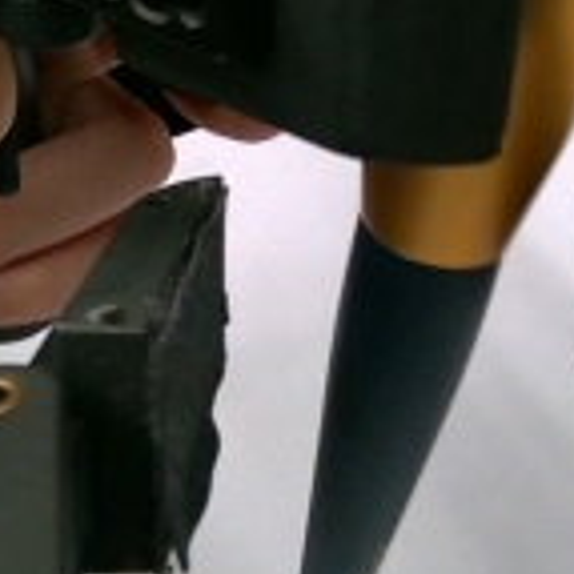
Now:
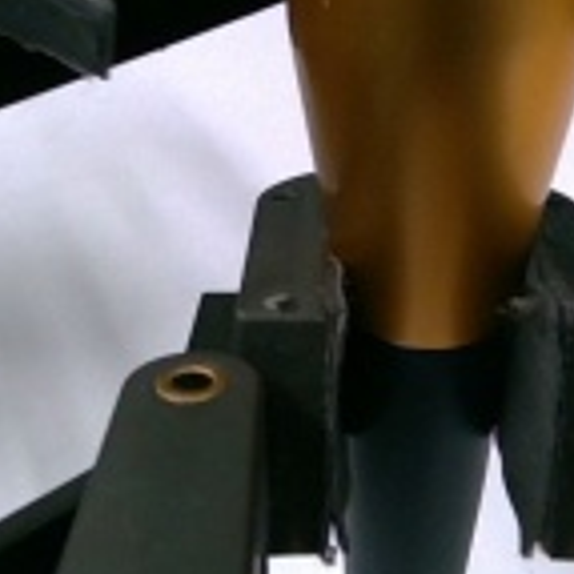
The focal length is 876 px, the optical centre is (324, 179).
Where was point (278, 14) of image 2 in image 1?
hidden
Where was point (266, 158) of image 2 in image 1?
hidden
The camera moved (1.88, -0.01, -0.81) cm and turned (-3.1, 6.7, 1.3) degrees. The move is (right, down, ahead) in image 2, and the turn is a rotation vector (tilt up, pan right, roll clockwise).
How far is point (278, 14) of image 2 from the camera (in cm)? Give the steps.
Same point in image 1: hidden, so can't triangulate
Estimated depth ≈ 51.3 cm
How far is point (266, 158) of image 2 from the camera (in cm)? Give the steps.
Same point in image 1: hidden, so can't triangulate
Estimated depth ≈ 38.8 cm
